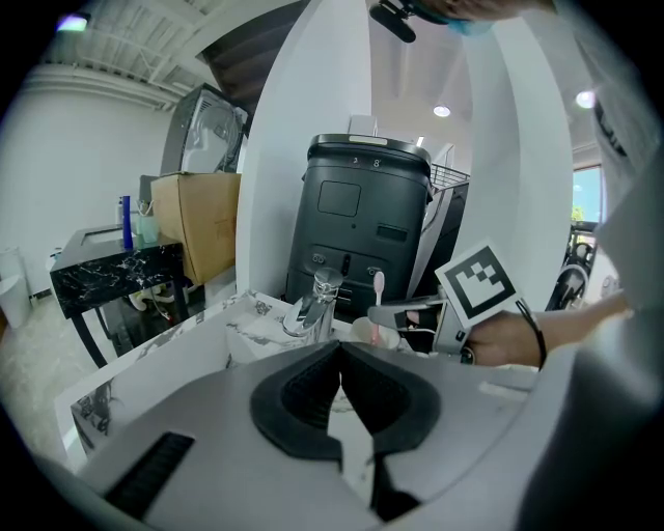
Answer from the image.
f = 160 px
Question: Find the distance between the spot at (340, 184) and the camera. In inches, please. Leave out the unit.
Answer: 21.6

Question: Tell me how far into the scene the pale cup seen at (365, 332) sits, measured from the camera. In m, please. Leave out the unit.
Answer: 0.263

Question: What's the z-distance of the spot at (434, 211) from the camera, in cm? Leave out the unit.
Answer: 80.5

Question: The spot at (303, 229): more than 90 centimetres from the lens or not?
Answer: No.

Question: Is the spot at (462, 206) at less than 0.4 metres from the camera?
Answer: No.

